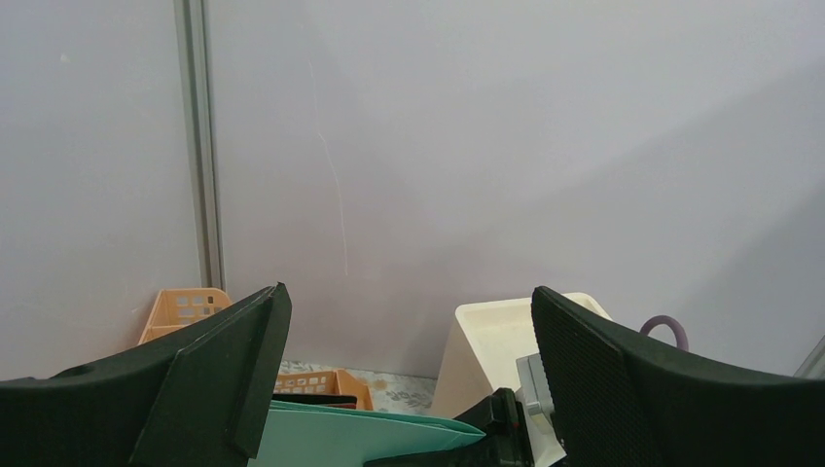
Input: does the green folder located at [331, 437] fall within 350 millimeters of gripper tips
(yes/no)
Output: yes
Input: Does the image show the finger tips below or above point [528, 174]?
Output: below
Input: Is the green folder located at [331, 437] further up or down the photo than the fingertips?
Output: down
